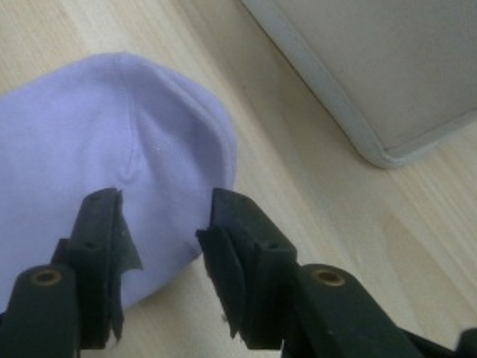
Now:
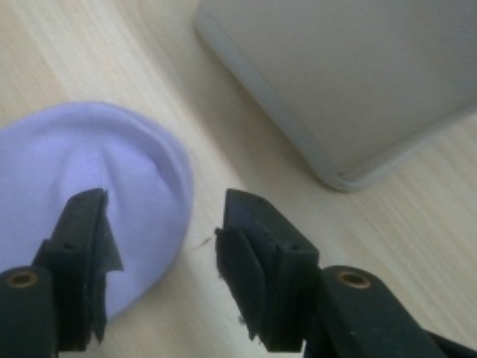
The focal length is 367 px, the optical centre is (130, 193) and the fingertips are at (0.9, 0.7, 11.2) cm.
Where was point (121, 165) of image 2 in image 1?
[156, 130]
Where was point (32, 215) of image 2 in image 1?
[57, 183]
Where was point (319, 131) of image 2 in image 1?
[368, 102]
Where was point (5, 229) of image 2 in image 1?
[26, 197]
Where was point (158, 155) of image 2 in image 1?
[196, 122]
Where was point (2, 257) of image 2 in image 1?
[22, 227]
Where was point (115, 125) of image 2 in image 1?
[149, 84]
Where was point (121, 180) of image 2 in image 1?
[155, 148]
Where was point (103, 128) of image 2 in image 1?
[135, 86]
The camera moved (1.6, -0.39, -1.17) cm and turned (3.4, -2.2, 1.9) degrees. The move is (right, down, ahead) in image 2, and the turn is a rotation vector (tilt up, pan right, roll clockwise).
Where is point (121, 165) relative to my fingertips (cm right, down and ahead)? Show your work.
In image 1: (156, 130)
Lens distortion: small
Corrected for the turn = (156, 130) rotated by (-3.4, 2.2, -1.9) degrees = (168, 151)
Shift in x = 168 - 121 = 47 px
Pixels from centre = 168 - 130 = 38 px
Depth = (focal length * move right - pixels from centre * move ahead) / shift = (367 * 1.6 - 38 * (-1.17)) / 47 = (587.2 - (-44.46)) / 47 = 631.66 / 47 = 13.4 cm
Right of the camera = (x - centre x) * depth / focal length = (121 - 130) * 13.4 / 367 = -0.3 cm
Down from the camera = (y - centre y) * depth / focal length = (165 - 193) * 13.4 / 367 = -1.0 cm
From the fingertips = (right, down, depth) - fingertips = (-0.3, -1.0, 13.4) - (0.9, 0.7, 11.2) = (-1.2, -1.7, 2.2) cm
Between the fingers? no
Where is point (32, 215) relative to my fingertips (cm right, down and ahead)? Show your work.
In image 1: (57, 183)
Lens distortion: small
Corrected for the turn = (57, 183) rotated by (-3.4, 2.2, -1.9) degrees = (72, 207)
Shift in x = 72 - 32 = 40 px
Pixels from centre = 72 - 130 = -58 px
Depth = (focal length * move right - pixels from centre * move ahead) / shift = (367 * 1.6 - (-58) * (-1.17)) / 40 = (587.2 - 67.86) / 40 = 519.34 / 40 = 13.0 cm
Right of the camera = (x - centre x) * depth / focal length = (32 - 130) * 13.0 / 367 = -3.5 cm
Down from the camera = (y - centre y) * depth / focal length = (215 - 193) * 13.0 / 367 = 0.8 cm
From the fingertips = (right, down, depth) - fingertips = (-3.5, 0.8, 13.0) - (0.9, 0.7, 11.2) = (-4.4, 0.1, 1.8) cm
Between the fingers? no
